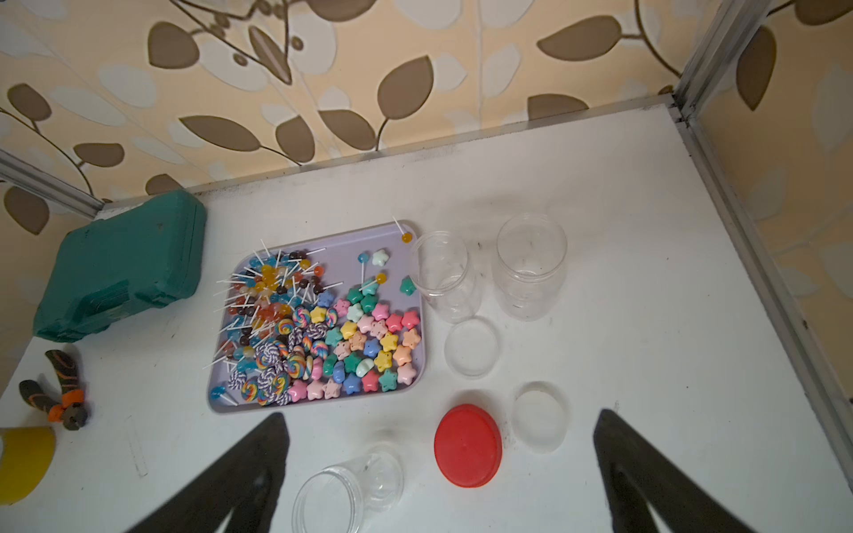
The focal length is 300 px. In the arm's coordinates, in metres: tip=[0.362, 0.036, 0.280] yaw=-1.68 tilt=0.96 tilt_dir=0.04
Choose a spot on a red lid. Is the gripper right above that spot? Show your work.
Red lid: at (467, 445)
Going straight down, the gripper lands at: (484, 429)
Offset right in the picture ≈ -0.019 m
Offset up in the picture ≈ -0.014 m
Picture right, in the arm's axes = (cos(yaw), sin(yaw)) = (cos(-1.68), sin(-1.68)) = (-0.109, -0.994)
Picture up, in the arm's axes = (-sin(yaw), cos(yaw)) = (0.994, -0.109)
Move = offset right * picture right + offset up * picture up = -0.019 * (-0.109, -0.994) + (-0.014) * (0.994, -0.109) = (-0.012, 0.020) m
New position = tip + move = (0.362, 0.036) + (-0.012, 0.020) = (0.350, 0.056) m
Length of the move = sqrt((-0.012)^2 + 0.020^2) = 0.023 m
Lined up (within 0.02 m)? 0.023 >= 0.02, so no
